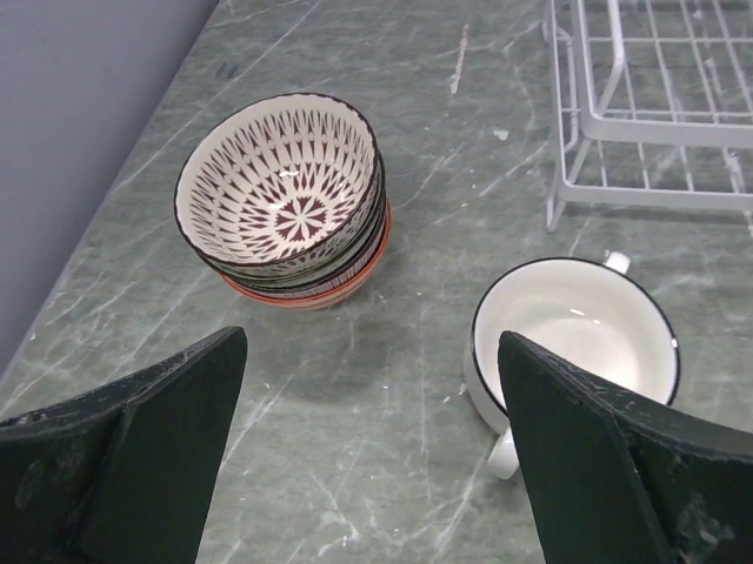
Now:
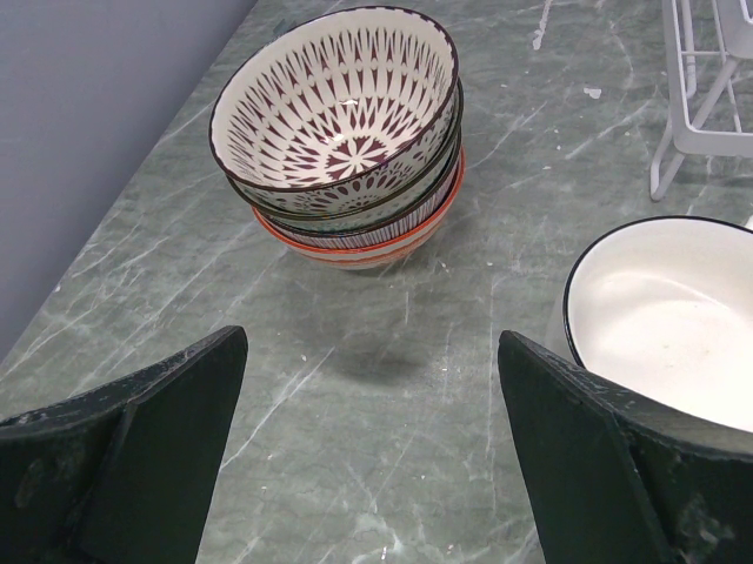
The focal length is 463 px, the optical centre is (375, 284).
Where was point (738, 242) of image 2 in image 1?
[600, 276]
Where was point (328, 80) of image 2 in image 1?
[273, 149]
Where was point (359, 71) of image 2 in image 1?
[298, 141]
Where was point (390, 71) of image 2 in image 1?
[324, 142]
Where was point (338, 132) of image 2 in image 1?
[283, 193]
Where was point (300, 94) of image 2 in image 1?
[249, 163]
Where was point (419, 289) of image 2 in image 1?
[361, 319]
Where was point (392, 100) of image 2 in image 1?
[328, 166]
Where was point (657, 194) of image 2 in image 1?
[551, 227]
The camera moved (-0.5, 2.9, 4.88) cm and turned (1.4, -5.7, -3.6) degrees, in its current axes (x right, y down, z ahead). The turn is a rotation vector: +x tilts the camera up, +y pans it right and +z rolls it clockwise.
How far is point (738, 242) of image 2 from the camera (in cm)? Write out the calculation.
In image 1: (600, 276)
Lens distortion: small
With the camera's turn undone = (600, 276) rotated by (-1.4, 5.7, 3.6) degrees = (660, 304)
Shift in x = 660 - 738 = -78 px
Pixels from centre = 660 - 375 = 285 px
Depth = (focal length · move right - pixels from centre · move ahead) / shift = (463 · (-0.5) - 285 · 4.88) / (-78) = (-231.5 - 1390.8) / (-78) = -1622.3 / (-78) = 20.8 cm
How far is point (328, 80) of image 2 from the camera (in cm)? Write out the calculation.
In image 1: (273, 149)
Lens distortion: small
With the camera's turn undone = (273, 149) rotated by (-1.4, 5.7, 3.6) degrees = (329, 159)
Shift in y = 159 - 80 = 79 px
Pixels from centre = 159 - 284 = -125 px
Depth = (focal length · move down - pixels from centre · move ahead) / shift = (463 · 2.9 - (-125) · 4.88) / 79 = (1342.7 - (-610)) / 79 = 1952.7 / 79 = 24.7 cm
